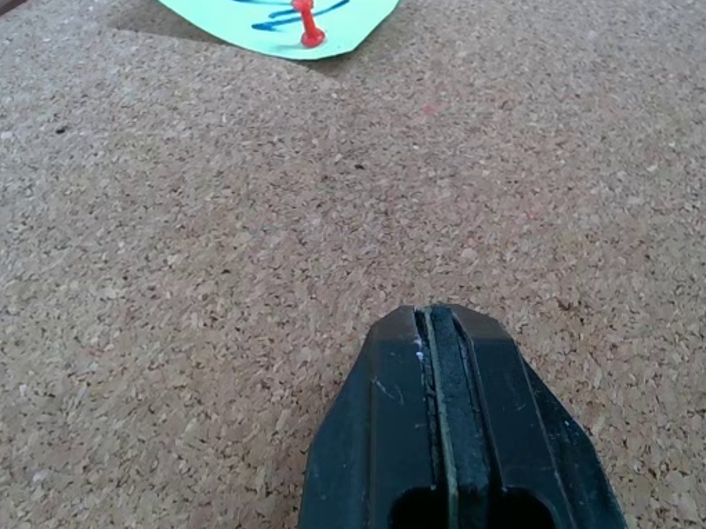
Going straight from the spot at pixel 478,124 to the red pushpin located at 306,18 covers 6.2 cm.
The distance between the camera and the spot at pixel 8,136 comes out to 14.5 cm.
By my estimate, the spot at pixel 644,212 is 12.5 cm from the camera.
A string stretched from the spot at pixel 644,212 to the spot at pixel 107,33 would measure 16.3 cm.
Looking at the spot at pixel 246,431 and the red pushpin located at 306,18, what sits nearer the lens is the spot at pixel 246,431.
The spot at pixel 107,33 is at a depth of 17.3 cm.
Measured from the camera, the spot at pixel 420,98 sits behind the spot at pixel 475,227 by 2.9 cm.
The estimated depth of the spot at pixel 478,124 from the camera is 14.5 cm.
